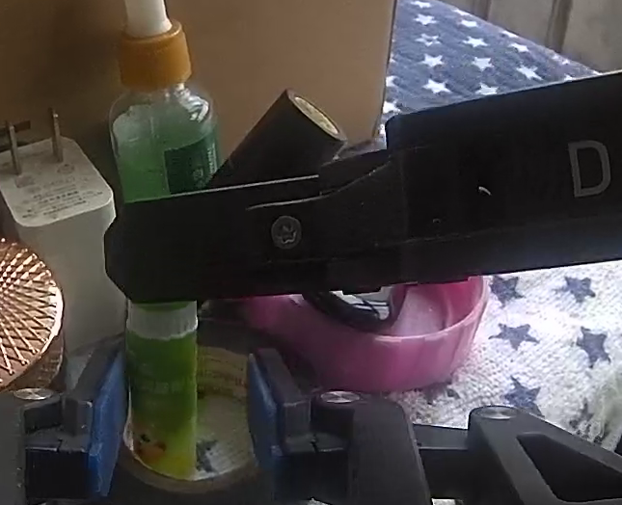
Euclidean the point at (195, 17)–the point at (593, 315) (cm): 16
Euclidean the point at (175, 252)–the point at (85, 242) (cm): 7
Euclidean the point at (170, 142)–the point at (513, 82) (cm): 23
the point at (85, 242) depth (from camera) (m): 0.18
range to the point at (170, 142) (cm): 20
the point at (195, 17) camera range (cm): 21
